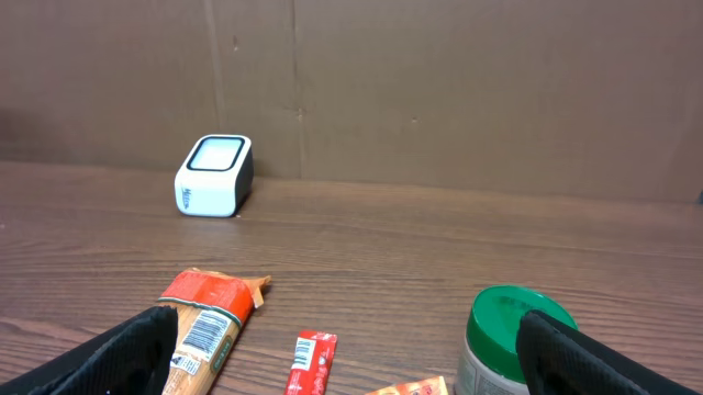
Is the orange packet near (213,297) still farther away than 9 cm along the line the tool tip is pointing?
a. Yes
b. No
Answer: a.
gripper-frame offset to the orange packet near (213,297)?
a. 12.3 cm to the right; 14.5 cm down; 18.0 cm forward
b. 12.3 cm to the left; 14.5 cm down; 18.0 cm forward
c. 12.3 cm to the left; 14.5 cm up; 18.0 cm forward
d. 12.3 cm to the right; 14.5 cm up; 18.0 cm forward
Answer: b.
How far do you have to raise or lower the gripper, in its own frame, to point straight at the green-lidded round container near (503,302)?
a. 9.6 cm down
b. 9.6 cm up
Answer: a.
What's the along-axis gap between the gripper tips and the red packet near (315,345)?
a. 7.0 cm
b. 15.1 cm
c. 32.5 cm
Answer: b.
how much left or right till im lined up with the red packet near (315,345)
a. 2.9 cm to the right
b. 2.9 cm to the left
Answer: b.
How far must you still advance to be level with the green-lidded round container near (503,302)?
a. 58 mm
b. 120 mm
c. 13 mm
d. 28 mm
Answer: b.
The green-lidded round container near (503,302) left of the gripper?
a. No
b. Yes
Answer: a.
